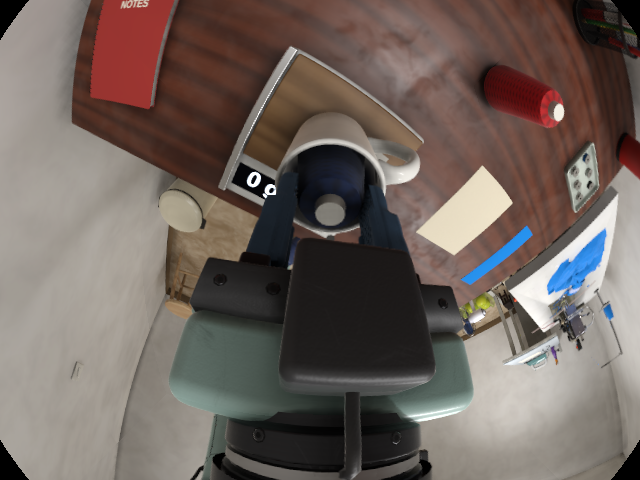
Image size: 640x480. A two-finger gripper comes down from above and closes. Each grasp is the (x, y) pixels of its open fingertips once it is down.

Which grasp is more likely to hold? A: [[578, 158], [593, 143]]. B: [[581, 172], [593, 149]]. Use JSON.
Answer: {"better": "B", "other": "off_balance"}

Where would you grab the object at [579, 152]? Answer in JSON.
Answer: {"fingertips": [[580, 164], [591, 137]]}

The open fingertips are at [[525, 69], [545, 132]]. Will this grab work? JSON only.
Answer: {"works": true}

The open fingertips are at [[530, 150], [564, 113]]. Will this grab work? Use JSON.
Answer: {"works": false, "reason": "misses"}

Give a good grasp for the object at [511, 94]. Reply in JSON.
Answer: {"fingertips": [[527, 129], [539, 70]]}

